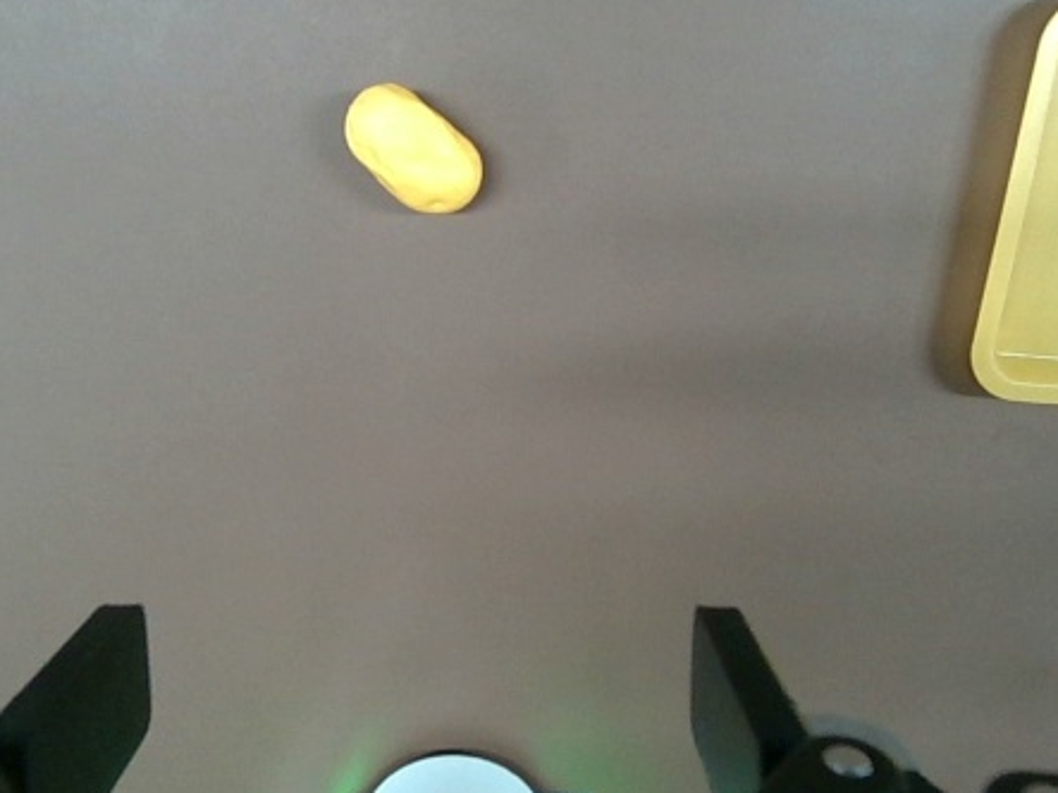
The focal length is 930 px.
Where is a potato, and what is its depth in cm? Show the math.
Pixel: (416, 154)
Opposite edges: (353, 99), (469, 200)
Size in pixels = √((469 − 353)² + (200 − 99)²) = 154 px
Actual size ≈ 8.9 cm
Distance = focal length × actual size / size in pixels = 930 × 8.9 / 154 = 53.7 cm
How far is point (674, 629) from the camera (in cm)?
67.5
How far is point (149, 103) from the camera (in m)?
0.585
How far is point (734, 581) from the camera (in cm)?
66.5
